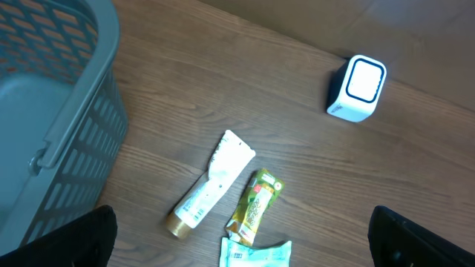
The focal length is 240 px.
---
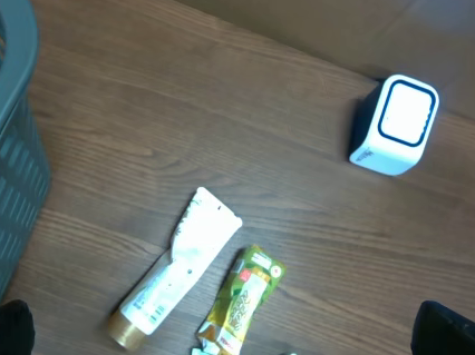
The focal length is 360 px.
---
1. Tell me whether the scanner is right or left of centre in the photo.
Right.
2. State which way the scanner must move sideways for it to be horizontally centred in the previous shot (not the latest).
Left.
